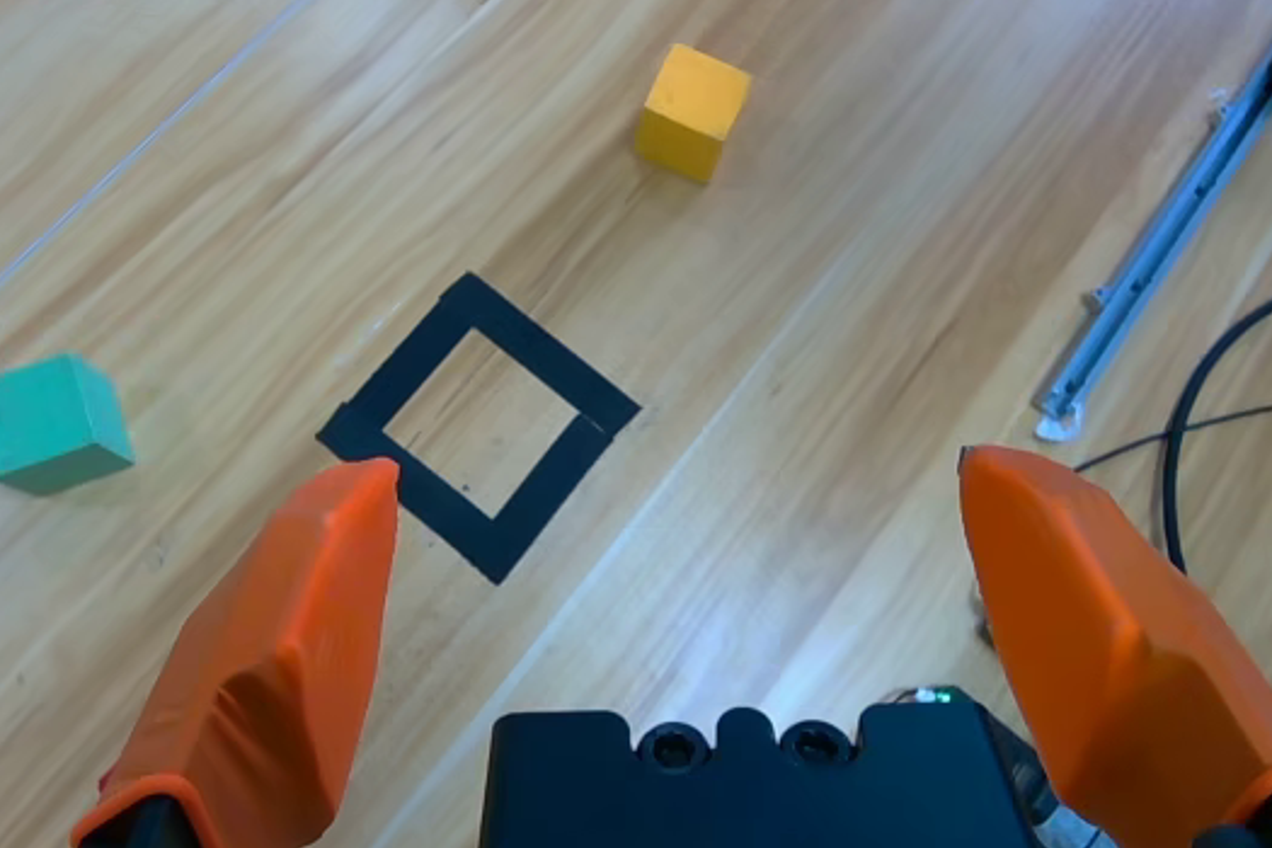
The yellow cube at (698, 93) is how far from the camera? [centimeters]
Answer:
42.9 centimeters.
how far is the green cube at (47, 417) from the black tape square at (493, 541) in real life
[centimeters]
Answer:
18.0 centimeters.
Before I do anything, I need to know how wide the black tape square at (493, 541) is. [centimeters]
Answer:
10.1 centimeters.
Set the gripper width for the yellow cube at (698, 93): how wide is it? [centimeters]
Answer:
3.8 centimeters.
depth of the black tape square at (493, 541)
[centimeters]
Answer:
41.1 centimeters.
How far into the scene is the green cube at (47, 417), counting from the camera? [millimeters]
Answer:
365 millimeters.
